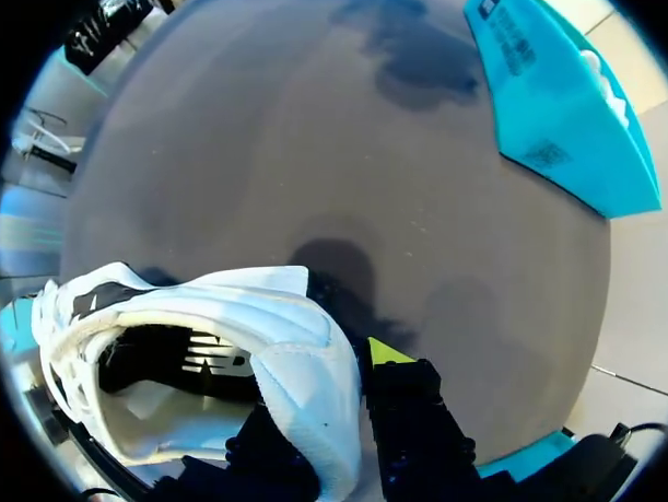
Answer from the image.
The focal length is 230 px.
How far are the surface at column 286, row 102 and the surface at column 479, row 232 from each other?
0.21 m.
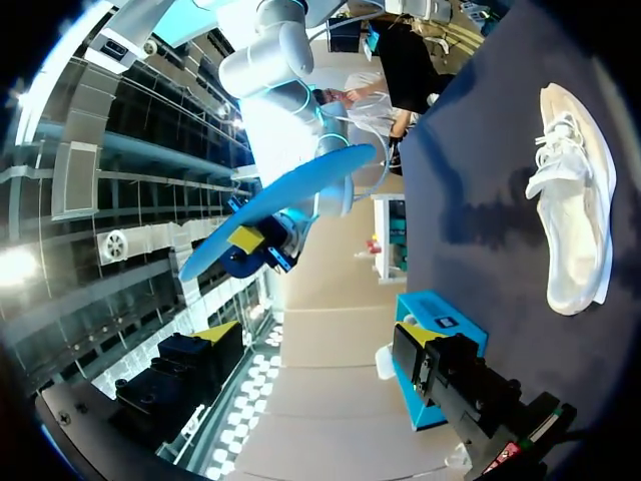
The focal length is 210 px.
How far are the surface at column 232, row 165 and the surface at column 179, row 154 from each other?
2.60 m.
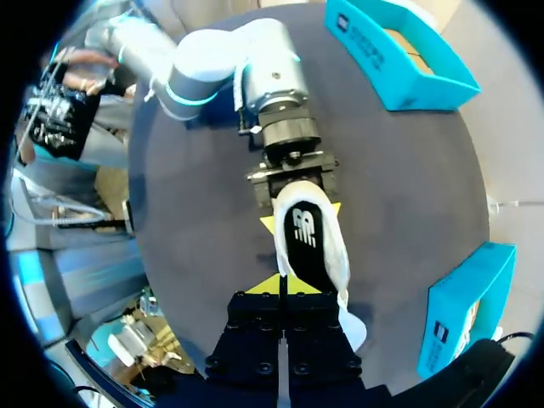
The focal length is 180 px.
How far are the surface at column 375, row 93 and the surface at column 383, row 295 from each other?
0.43 m.
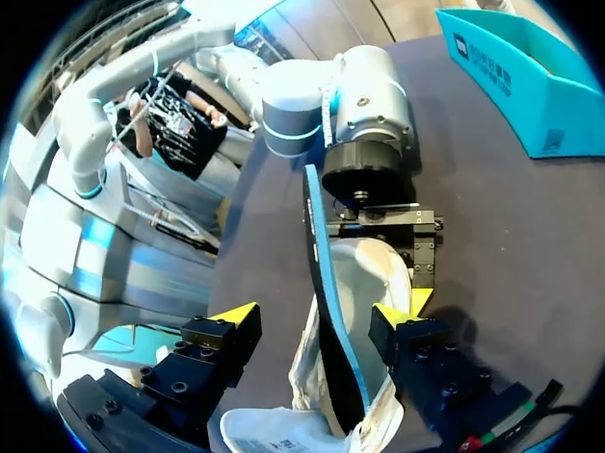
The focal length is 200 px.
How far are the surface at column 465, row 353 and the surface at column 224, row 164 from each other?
1.20 m.
